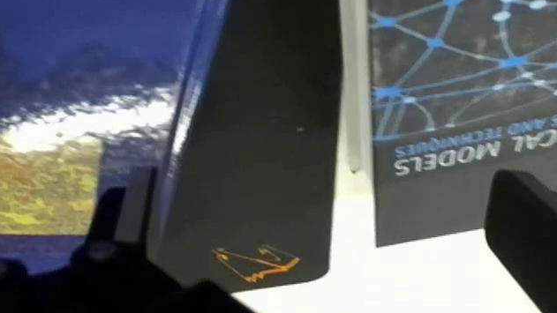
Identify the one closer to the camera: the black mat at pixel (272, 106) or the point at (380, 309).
The black mat at pixel (272, 106)
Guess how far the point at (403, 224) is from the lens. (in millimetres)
304mm
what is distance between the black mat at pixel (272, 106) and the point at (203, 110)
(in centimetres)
3.3cm
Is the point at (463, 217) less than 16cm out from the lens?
No
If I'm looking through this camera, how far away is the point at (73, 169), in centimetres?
24.3cm
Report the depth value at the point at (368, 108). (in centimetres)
22.7cm
